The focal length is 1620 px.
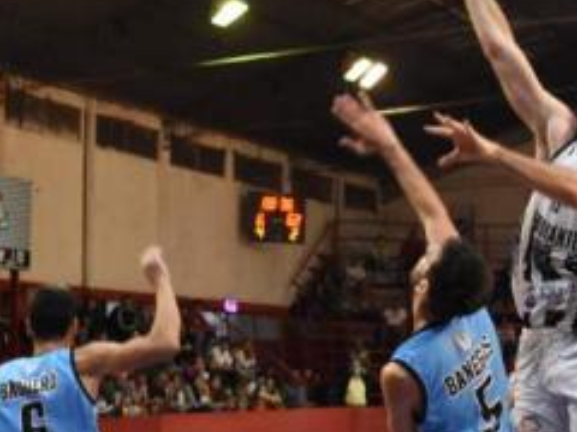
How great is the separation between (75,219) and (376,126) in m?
22.5

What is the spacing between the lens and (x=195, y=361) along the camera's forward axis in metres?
26.5

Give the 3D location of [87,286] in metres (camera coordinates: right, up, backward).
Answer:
(-3.34, -1.18, -27.03)

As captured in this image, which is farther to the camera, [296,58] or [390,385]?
[296,58]

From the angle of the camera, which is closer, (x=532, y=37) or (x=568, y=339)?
(x=568, y=339)

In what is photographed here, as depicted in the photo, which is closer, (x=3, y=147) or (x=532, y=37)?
(x=3, y=147)

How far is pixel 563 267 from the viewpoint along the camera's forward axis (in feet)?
18.5

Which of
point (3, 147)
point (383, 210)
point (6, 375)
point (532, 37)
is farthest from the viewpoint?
point (383, 210)

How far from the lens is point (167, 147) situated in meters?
29.9

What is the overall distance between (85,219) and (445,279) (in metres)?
22.5

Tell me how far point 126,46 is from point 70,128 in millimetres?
2072

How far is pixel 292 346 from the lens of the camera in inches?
1307

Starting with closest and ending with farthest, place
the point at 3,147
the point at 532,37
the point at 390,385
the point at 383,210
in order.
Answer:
the point at 390,385 < the point at 3,147 < the point at 532,37 < the point at 383,210

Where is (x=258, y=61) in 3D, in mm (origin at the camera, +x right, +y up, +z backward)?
(-523, 2700, -28200)

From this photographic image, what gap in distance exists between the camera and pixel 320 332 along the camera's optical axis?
109 ft

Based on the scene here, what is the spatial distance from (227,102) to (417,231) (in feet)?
24.1

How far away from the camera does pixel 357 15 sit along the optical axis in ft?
90.1

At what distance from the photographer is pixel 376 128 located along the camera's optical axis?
4761 millimetres

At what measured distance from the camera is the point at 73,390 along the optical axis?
19.6 feet

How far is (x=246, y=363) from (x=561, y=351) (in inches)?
882

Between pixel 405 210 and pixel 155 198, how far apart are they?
10.7m

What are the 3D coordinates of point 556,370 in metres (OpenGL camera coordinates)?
(0.92, -0.53, -5.61)

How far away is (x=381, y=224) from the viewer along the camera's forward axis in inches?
1499
